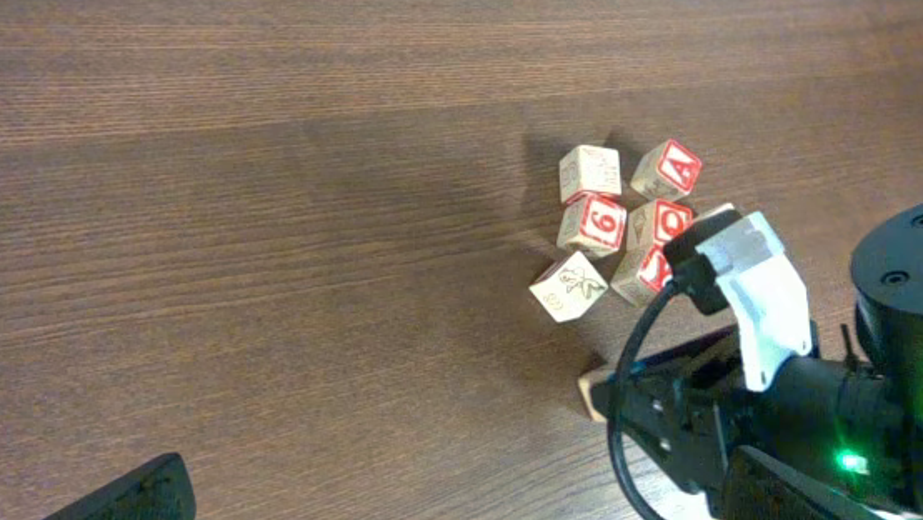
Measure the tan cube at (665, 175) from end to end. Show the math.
Physical size ≈ 4.0 cm
Edge pixels: (654, 199), (681, 145)
Size in pixels = √((681 − 654)² + (199 − 145)²) = 60 px
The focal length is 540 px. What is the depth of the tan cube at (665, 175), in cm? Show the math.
Depth = focal length × physical size / size in pixels = 540 × 4.0 / 60 = 36.0 cm
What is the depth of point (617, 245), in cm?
34.4
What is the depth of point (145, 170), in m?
0.296
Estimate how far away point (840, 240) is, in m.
0.457
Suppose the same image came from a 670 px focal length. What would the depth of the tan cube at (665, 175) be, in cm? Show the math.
Depth = focal length × physical size / size in pixels = 670 × 4.0 / 60 = 44.7 cm
